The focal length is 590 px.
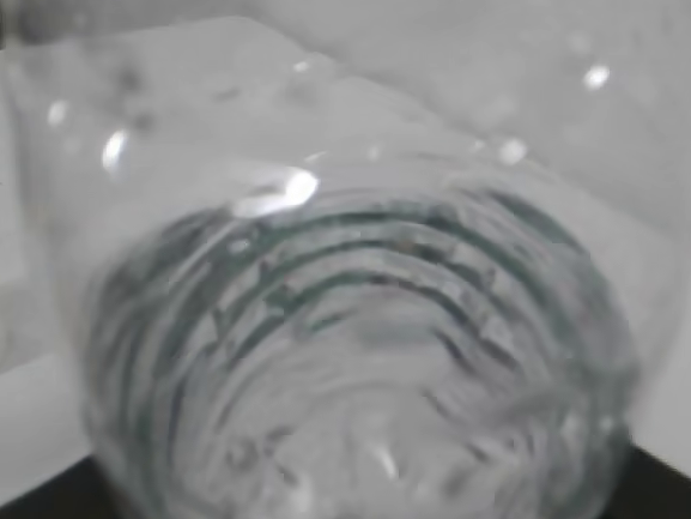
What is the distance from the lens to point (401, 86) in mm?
594

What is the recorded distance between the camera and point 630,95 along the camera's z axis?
421mm

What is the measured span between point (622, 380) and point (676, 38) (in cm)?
23.1

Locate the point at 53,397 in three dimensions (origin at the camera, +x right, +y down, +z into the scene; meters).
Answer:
(-0.146, 0.069, 0.303)

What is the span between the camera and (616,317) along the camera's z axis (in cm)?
35.5

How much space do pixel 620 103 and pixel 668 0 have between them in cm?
7.6

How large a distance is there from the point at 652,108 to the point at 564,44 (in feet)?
0.272

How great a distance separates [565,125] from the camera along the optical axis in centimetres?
47.2

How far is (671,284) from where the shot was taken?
38.5 centimetres

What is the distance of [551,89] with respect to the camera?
469 mm

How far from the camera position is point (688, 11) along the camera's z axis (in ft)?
1.209

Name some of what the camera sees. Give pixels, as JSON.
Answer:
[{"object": "bottle", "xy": [361, 336]}]

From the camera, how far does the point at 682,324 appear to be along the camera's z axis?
355 mm

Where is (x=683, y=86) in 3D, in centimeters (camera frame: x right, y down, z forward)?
(22.8, -11.7, 39.0)

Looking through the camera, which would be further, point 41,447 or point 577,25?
point 577,25

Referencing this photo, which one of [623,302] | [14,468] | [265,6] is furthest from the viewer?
[265,6]

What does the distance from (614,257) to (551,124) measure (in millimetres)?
135

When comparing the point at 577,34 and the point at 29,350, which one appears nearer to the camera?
the point at 29,350
